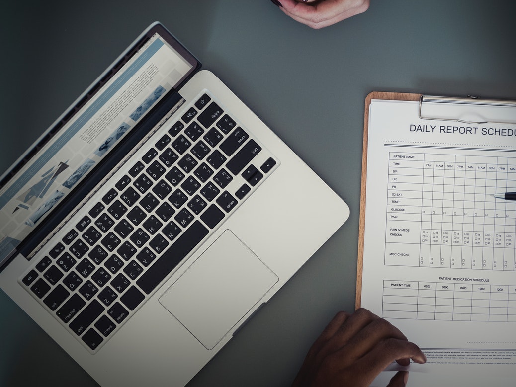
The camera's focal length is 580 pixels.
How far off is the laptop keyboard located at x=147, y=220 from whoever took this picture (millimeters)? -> 591
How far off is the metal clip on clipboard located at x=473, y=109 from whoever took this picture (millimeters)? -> 623
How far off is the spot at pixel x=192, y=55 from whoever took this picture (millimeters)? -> 601
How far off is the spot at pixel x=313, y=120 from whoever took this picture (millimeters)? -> 626
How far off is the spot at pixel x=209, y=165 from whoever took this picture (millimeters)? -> 594
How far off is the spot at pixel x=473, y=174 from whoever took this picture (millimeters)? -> 626
